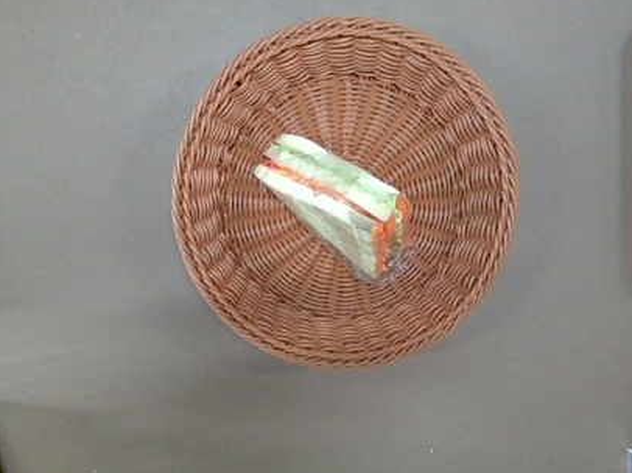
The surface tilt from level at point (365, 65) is 58 deg.
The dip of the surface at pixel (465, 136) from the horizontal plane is 58 deg.
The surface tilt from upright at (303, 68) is 33 deg.
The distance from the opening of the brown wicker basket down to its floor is 48 mm.
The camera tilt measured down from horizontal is 83 deg.
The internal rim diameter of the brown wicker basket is 274 mm.
